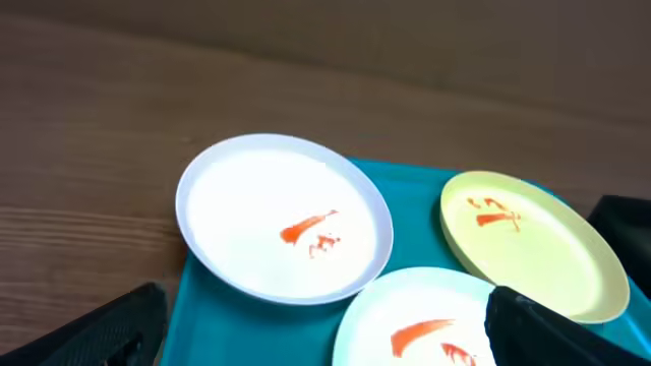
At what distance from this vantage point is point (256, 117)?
42.6 cm

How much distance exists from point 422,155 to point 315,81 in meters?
0.215

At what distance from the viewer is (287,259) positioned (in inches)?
10.41

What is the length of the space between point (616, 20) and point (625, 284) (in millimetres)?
482

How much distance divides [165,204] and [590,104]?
786 mm

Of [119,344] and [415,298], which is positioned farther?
[415,298]

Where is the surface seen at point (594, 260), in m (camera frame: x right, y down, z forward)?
(0.277, 0.080, 0.339)

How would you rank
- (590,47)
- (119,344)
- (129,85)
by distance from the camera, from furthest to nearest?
(590,47) → (129,85) → (119,344)

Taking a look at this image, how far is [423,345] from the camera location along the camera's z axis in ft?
0.774

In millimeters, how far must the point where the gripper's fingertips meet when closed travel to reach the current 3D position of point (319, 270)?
172

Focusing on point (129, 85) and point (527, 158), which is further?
point (527, 158)

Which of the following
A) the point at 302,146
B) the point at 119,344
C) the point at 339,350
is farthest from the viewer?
the point at 302,146

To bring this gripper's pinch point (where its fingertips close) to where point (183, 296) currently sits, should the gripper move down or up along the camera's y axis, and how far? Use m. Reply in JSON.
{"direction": "down", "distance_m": 0.041}

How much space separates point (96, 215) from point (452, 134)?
1.487 ft

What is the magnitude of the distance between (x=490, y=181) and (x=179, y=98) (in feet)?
1.323

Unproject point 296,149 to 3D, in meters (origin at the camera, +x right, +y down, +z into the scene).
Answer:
(-0.031, -0.035, 0.337)

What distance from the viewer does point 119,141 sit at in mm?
341

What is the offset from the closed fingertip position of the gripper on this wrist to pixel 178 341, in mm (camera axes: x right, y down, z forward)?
(-91, 64, 108)

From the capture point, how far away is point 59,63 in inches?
16.76

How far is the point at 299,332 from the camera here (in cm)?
23.3

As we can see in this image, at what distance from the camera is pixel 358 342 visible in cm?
22.6

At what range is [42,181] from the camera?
28.6cm

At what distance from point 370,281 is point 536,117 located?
1.793 feet

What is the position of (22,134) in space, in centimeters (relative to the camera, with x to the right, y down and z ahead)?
(-29.9, -4.8, 32.1)

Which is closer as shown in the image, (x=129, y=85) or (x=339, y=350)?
(x=339, y=350)

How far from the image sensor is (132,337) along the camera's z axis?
7.9cm

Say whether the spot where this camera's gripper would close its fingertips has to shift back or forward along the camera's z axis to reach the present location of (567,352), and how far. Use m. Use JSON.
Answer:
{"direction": "back", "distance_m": 0.030}
